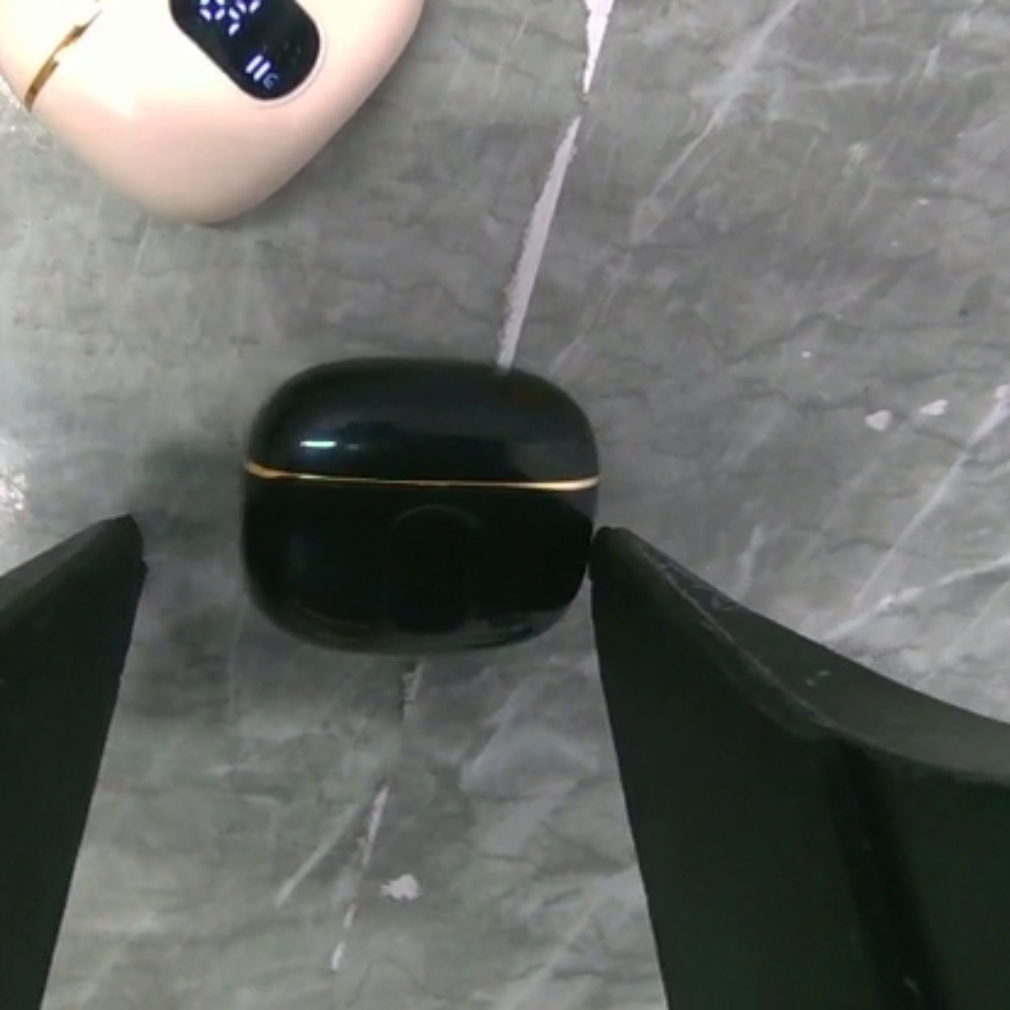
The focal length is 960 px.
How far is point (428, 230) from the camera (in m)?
0.148
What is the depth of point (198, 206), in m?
0.127
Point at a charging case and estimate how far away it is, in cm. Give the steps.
Location: (418, 491)
Opposite edges: (245, 506), (594, 506)
Size in pixels = 594 − 245 = 349 px
True size ≈ 5.1 cm
Depth = focal length × true size / size in pixels = 960 × 5.1 / 349 = 14.0 cm
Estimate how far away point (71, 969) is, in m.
0.171
